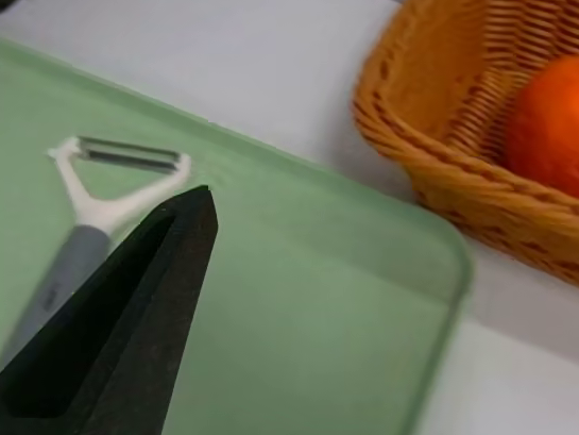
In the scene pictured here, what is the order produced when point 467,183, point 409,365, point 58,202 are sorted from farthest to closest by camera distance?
point 58,202 > point 409,365 > point 467,183

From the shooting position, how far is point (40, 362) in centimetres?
8.6

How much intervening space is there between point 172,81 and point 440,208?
17.6 cm

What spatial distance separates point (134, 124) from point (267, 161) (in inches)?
2.93

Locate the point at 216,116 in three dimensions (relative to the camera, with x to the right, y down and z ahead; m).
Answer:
(-0.039, -0.056, 0.403)

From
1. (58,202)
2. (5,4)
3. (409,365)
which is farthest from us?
(5,4)

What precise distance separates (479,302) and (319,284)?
8.0 centimetres

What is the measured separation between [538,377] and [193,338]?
16.1 cm

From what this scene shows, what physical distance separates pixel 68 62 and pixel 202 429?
234 millimetres

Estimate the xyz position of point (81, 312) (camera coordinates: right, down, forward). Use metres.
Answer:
(-0.026, 0.012, 0.093)

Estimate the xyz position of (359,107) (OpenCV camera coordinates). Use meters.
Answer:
(0.030, -0.046, 0.292)

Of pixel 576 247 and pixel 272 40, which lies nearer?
pixel 576 247

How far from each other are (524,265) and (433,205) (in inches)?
2.29

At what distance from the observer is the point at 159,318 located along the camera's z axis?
0.099 metres

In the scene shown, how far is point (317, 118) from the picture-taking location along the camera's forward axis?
40.5 centimetres

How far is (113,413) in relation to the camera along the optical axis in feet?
0.271

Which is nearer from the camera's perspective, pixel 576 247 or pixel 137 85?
pixel 576 247

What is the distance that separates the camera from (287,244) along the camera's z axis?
351 mm

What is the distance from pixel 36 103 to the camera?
39.9 cm

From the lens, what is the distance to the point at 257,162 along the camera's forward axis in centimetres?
37.7

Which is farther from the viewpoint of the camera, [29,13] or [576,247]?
[29,13]

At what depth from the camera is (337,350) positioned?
0.318 meters

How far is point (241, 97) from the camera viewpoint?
16.24 inches
